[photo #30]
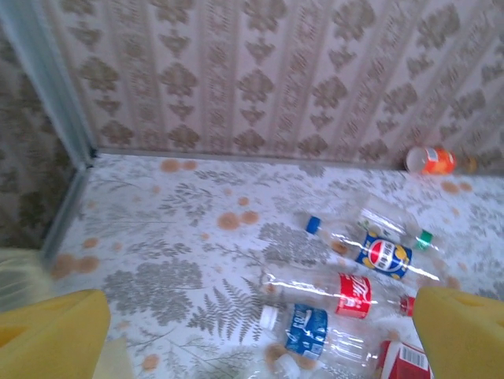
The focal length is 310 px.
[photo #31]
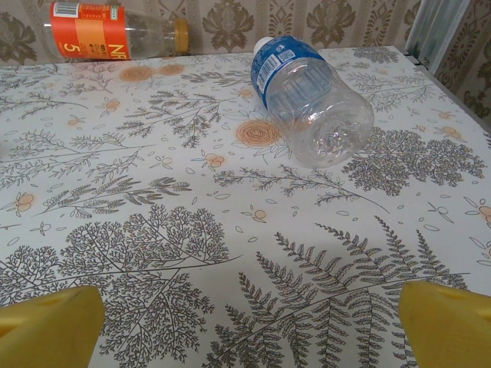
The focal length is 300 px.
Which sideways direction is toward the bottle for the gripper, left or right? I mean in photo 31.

right

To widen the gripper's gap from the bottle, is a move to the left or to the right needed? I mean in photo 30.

left

